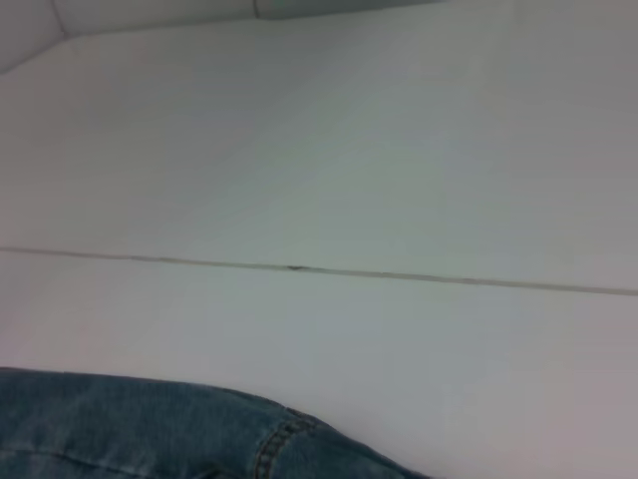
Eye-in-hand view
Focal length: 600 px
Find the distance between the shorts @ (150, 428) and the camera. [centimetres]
29.9 centimetres.
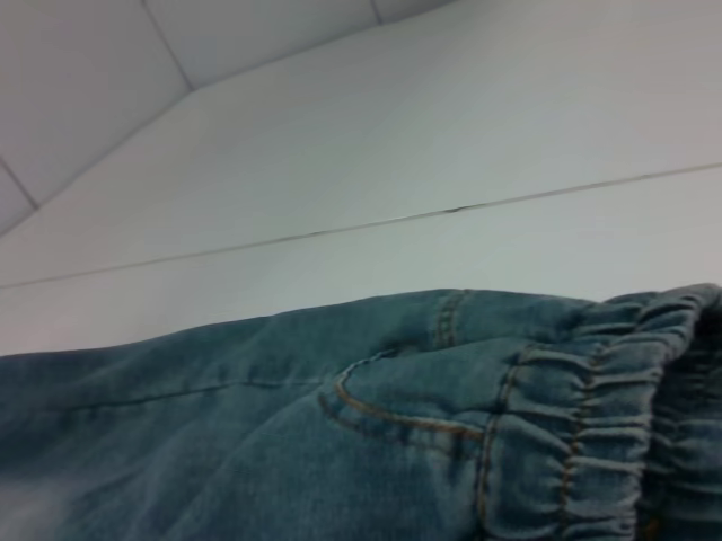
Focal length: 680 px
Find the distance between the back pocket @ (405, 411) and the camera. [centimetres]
22.5 centimetres.
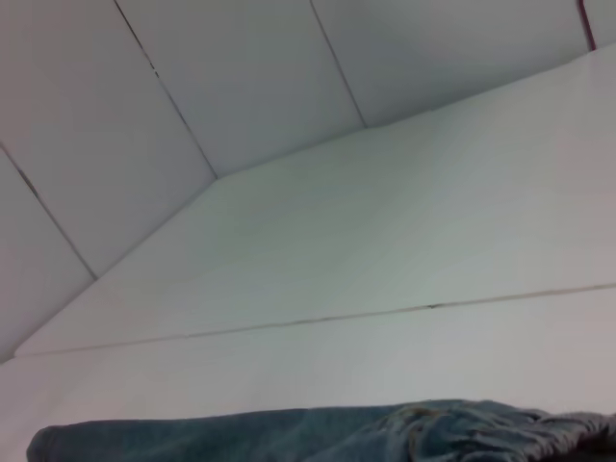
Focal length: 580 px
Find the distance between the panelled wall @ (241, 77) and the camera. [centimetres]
110.3 centimetres.
